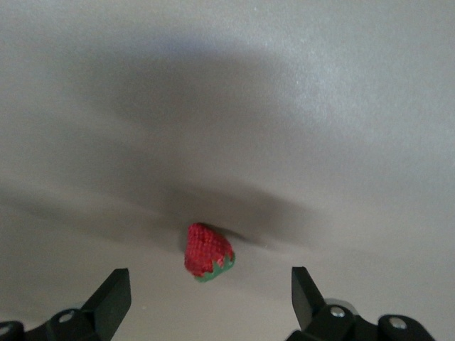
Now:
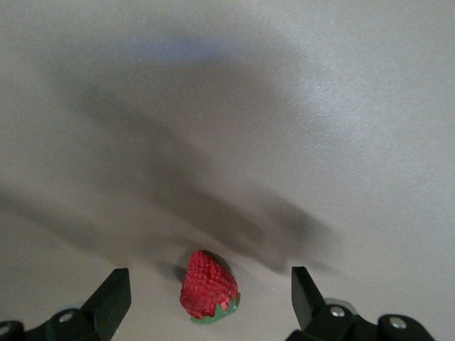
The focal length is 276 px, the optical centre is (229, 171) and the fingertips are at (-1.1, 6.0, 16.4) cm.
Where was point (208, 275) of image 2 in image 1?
[203, 240]
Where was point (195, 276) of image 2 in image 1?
[192, 243]
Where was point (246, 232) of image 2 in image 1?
[235, 210]
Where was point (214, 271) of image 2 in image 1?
[207, 236]
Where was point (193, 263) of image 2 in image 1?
[190, 234]
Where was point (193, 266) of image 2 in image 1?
[190, 235]
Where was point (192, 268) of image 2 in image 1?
[189, 237]
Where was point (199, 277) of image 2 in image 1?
[195, 243]
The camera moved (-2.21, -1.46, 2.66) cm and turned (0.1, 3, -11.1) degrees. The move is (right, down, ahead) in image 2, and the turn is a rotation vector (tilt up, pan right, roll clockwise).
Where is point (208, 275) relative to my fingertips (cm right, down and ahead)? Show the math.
Same point in image 1: (203, 240)
Lens distortion: small
With the camera's turn undone = (203, 240) rotated by (-0.1, -3, 11.1) degrees = (175, 233)
Shift in y = 233 - 275 = -42 px
Pixels from centre = 233 - 171 = 62 px
Depth = (focal length * move down - pixels from centre * move ahead) / shift = (276 * (-1.46) - 62 * 2.66) / (-42) = (-402.96 - 164.92) / (-42) = -567.88 / (-42) = 13.5 cm
Right of the camera = (x - centre x) * depth / focal length = (208 - 229) * 13.5 / 276 = -1.0 cm
Down from the camera = (y - centre y) * depth / focal length = (275 - 171) * 13.5 / 276 = 5.1 cm
Offset = (right, down, depth) - fingertips = (-1.0, 5.1, 13.5) - (-1.1, 6.0, 16.4) = (0.1, -0.9, -2.9) cm
Would closing now pinch that exact spot? maybe
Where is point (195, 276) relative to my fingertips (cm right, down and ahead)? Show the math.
Same point in image 1: (192, 243)
Lens distortion: small
With the camera's turn undone = (192, 243) rotated by (-0.1, -3, 11.1) degrees = (164, 234)
Shift in y = 234 - 276 = -42 px
Pixels from centre = 234 - 171 = 63 px
Depth = (focal length * move down - pixels from centre * move ahead) / shift = (276 * (-1.46) - 63 * 2.66) / (-42) = (-402.96 - 167.58) / (-42) = -570.54 / (-42) = 13.6 cm
Right of the camera = (x - centre x) * depth / focal length = (195 - 229) * 13.6 / 276 = -1.7 cm
Down from the camera = (y - centre y) * depth / focal length = (276 - 171) * 13.6 / 276 = 5.2 cm
Offset = (right, down, depth) - fingertips = (-1.7, 5.2, 13.6) - (-1.1, 6.0, 16.4) = (-0.6, -0.8, -2.8) cm
Would closing now pinch that exact spot? maybe
